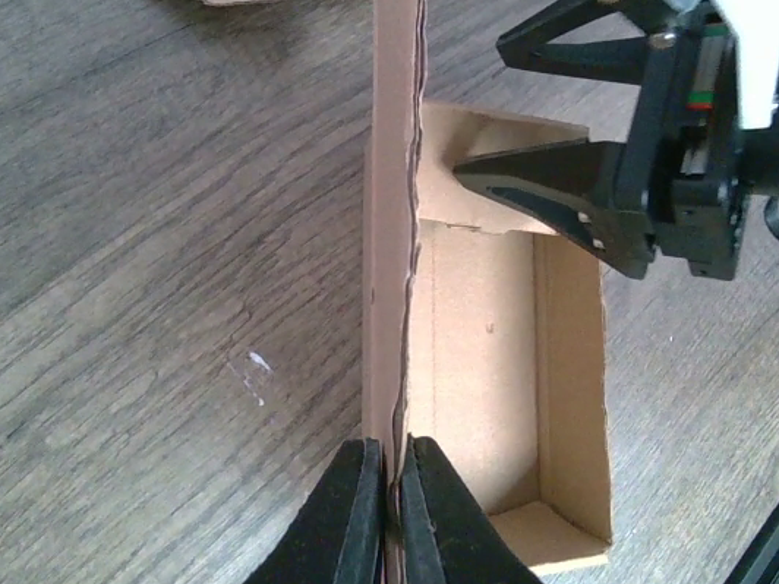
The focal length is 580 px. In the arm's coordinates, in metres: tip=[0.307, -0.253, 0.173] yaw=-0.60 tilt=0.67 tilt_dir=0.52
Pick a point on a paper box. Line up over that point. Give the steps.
Paper box: at (486, 341)
Going straight down, the gripper lands at: (268, 400)
Offset right in the picture ~ 0.102 m
Offset up in the picture ~ 0.025 m
Picture right, in the arm's axes = (cos(yaw), sin(yaw)) = (cos(-0.60), sin(-0.60)) = (0.825, -0.565)
Picture up, in the arm's axes = (-sin(yaw), cos(yaw)) = (0.565, 0.825)
Move = offset right * picture right + offset up * picture up = 0.102 * (0.825, -0.565) + 0.025 * (0.565, 0.825) = (0.098, -0.037) m
New position = tip + move = (0.307, -0.253) + (0.098, -0.037) = (0.405, -0.290) m
Distance to move = sqrt(0.098**2 + (-0.037)**2) = 0.105 m
Lined up already (within 0.02 m)? 0.105 >= 0.02, so no
